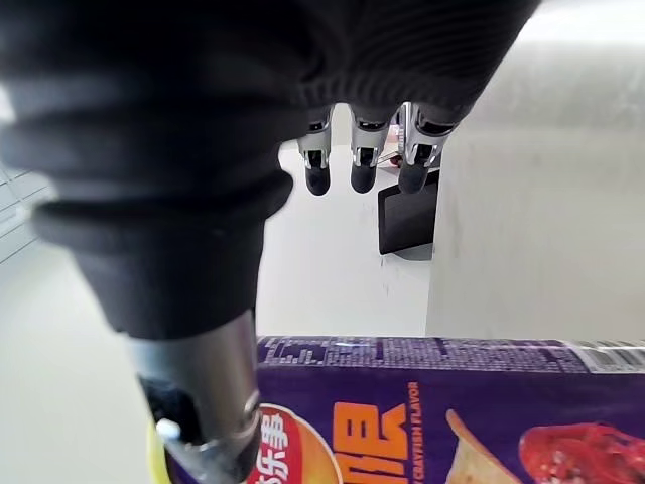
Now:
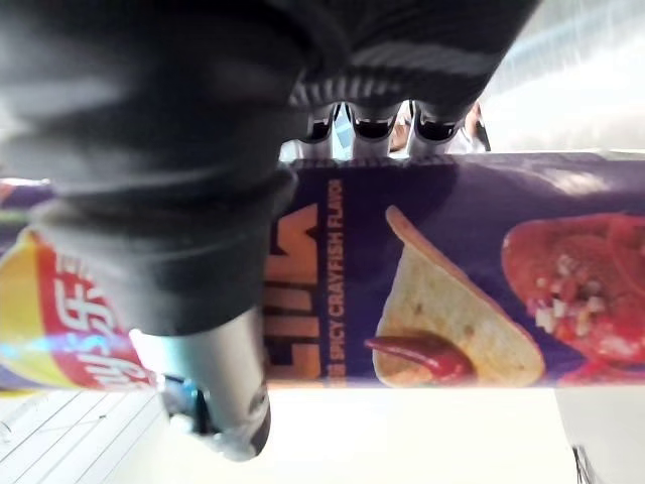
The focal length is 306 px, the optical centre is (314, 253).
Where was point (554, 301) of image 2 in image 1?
moved
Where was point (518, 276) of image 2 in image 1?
moved
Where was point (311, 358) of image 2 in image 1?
out of view
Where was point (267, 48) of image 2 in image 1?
on the gripper
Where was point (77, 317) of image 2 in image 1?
moved
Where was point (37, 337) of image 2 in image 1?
out of view
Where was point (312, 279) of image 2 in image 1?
moved
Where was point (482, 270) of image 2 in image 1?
moved
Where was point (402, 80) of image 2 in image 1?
on the gripper
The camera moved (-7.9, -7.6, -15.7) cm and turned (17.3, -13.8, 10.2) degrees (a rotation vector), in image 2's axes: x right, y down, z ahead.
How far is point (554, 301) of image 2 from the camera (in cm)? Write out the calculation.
Match in image 1: it moved, so can't triangulate
Depth by eye ≈ 8.1 cm
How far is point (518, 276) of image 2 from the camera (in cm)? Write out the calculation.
Match in image 1: it moved, so can't triangulate
Depth by eye ≈ 8.2 cm
